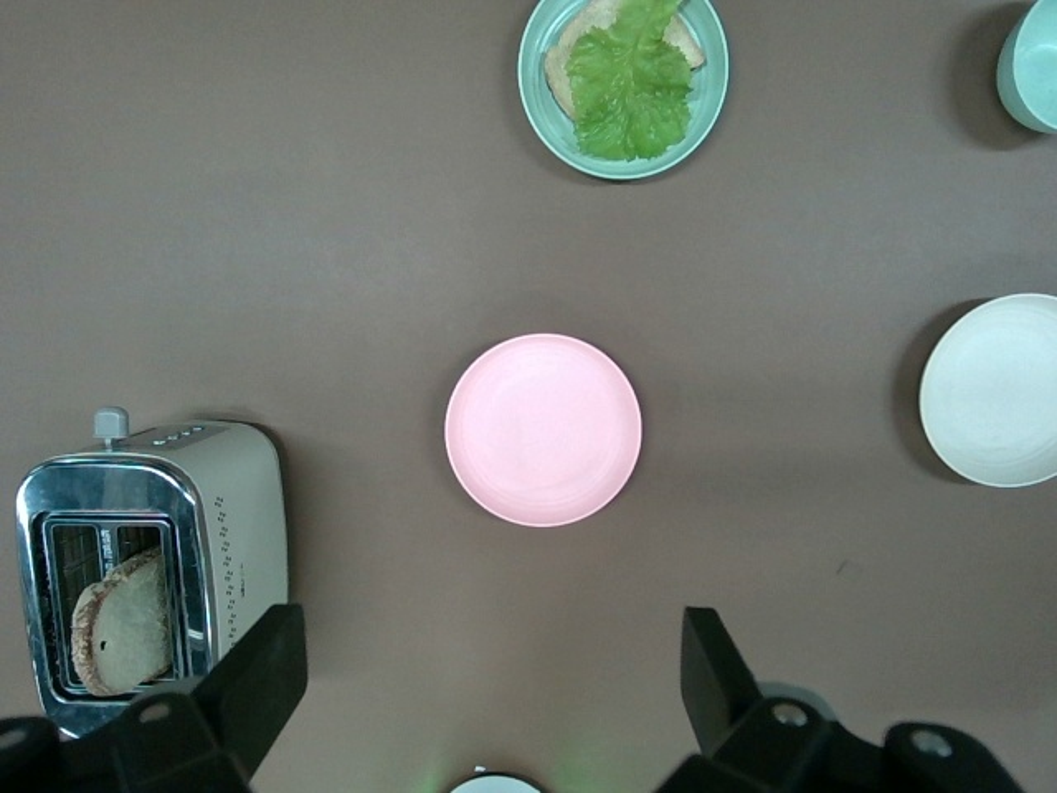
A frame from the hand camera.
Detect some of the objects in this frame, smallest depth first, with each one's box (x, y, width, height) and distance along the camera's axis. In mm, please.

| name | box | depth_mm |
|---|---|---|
| bread slice | [71, 548, 101, 149] | 497 |
| silver toaster | [17, 408, 270, 329] | 524 |
| green lettuce leaf | [566, 0, 124, 160] | 591 |
| bread slice | [543, 0, 162, 119] | 599 |
| teal plate | [517, 0, 213, 180] | 613 |
| white plate | [920, 294, 137, 193] | 648 |
| pink plate | [446, 334, 195, 193] | 668 |

